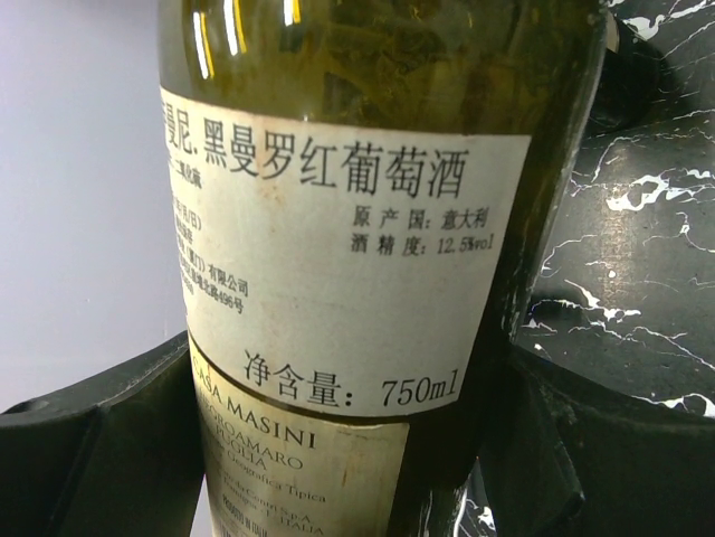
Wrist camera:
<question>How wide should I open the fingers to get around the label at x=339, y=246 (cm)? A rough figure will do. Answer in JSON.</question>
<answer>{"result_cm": 5}</answer>
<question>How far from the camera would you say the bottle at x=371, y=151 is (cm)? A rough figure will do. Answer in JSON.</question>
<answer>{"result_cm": 5}</answer>
